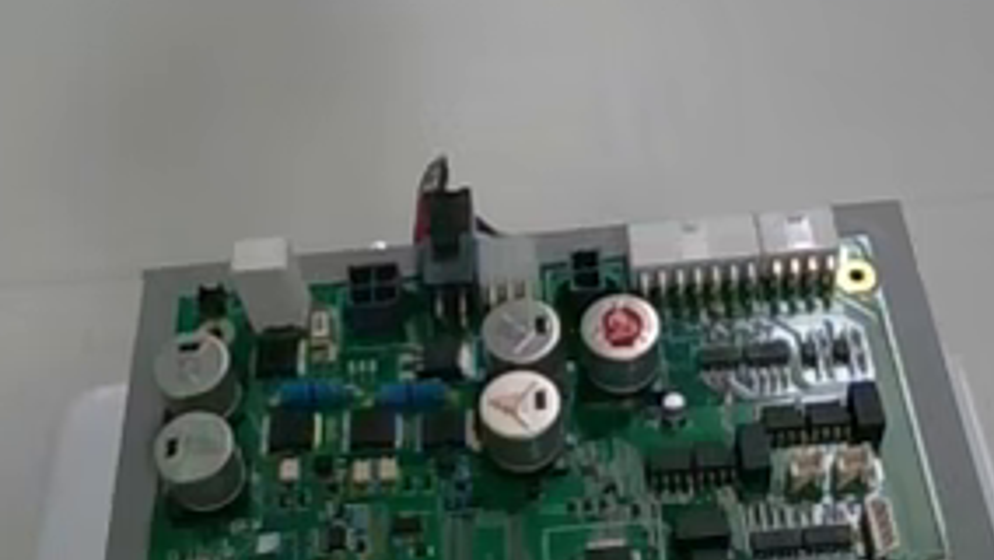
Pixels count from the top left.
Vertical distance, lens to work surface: 16.1 inches
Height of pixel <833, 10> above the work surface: 0.0 inches
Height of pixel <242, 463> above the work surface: 5.9 inches
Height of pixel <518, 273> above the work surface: 6.1 inches
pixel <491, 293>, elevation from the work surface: 6.1 inches
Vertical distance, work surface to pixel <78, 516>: 4.4 inches
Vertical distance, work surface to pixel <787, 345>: 5.8 inches
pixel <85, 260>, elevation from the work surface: 0.0 inches
